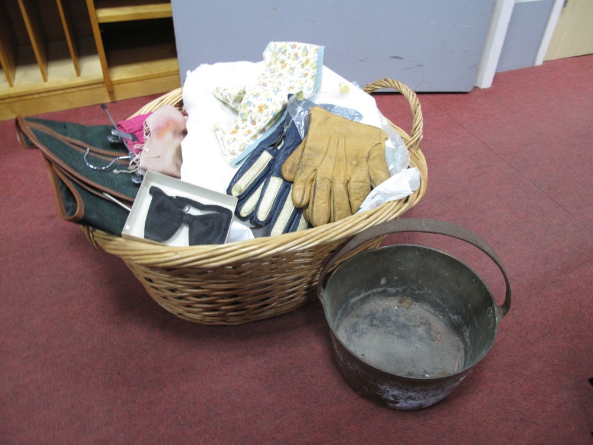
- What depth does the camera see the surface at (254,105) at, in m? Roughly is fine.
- Roughly 1.32 m from the viewpoint.
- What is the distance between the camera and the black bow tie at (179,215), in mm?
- Roughly 1161 mm.
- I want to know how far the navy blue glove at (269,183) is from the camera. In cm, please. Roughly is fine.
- The depth is 126 cm.
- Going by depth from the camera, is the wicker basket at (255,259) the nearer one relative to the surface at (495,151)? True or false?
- true
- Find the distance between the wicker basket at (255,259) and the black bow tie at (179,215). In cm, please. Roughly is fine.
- Roughly 16 cm.
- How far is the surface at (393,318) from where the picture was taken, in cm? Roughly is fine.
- 126 cm or so.
